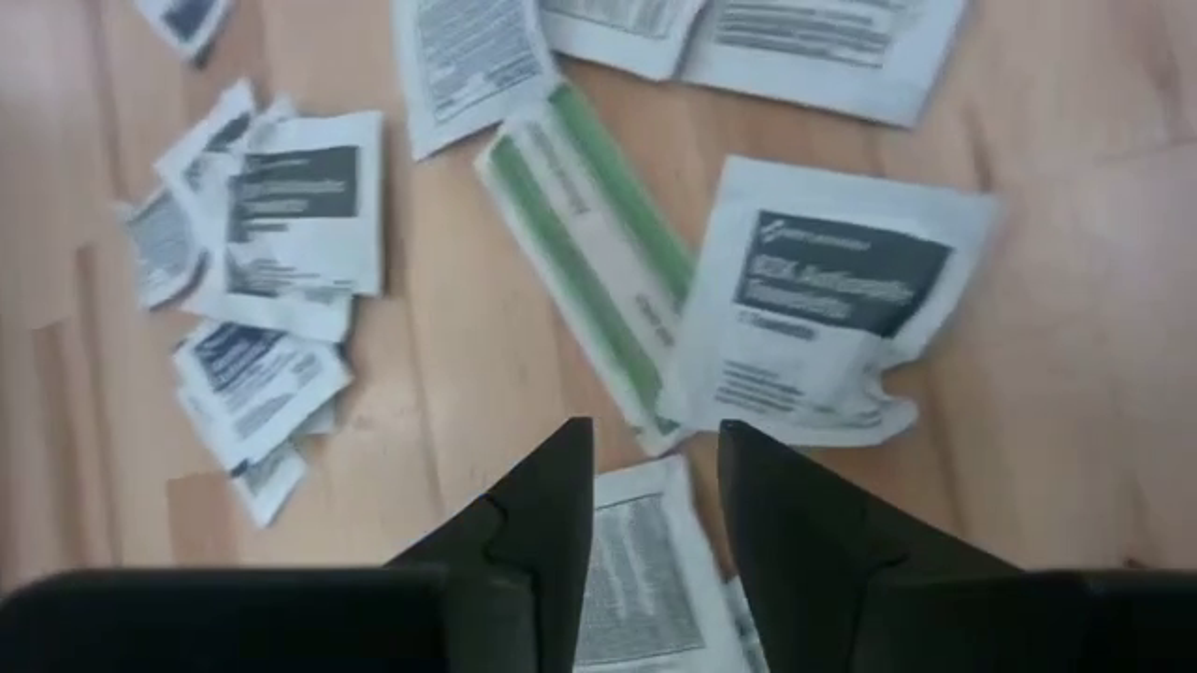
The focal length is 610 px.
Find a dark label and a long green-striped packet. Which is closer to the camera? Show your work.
Dark label: pixel (836, 273), depth ≈ 11.8 cm
Long green-striped packet: pixel (608, 255), depth ≈ 14.1 cm
Comparison: 11.8 < 14.1
Closer: dark label
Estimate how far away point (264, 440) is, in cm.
18.2
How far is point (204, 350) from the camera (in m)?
0.192
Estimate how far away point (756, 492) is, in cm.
8.6
